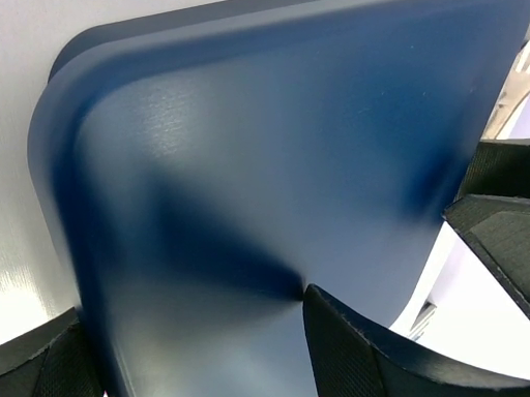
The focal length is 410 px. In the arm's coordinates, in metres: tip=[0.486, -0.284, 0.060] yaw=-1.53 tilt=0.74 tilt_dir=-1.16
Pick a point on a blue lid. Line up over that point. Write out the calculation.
Blue lid: at (234, 153)
Spot straight below the gripper: (209, 292)
Offset right in the picture ≈ -0.009 m (measured in the arm's xy plane; from this camera angle, the point appears right of the landing spot)
Offset up in the picture ≈ 0.063 m
Picture right, in the arm's axes = (cos(yaw), sin(yaw)) = (cos(-1.53), sin(-1.53)) = (0.041, -0.999)
Picture up, in the arm's axes = (-sin(yaw), cos(yaw)) = (0.999, 0.041)
Move = offset right * picture right + offset up * picture up = -0.009 * (0.041, -0.999) + 0.063 * (0.999, 0.041) = (0.063, 0.012) m
New position = tip + move = (0.486, -0.284) + (0.063, 0.012) = (0.549, -0.272) m
Length of the move = sqrt(0.063^2 + 0.012^2) = 0.064 m
Lined up before moving (within 0.02 m)? 0.064 >= 0.02, so no
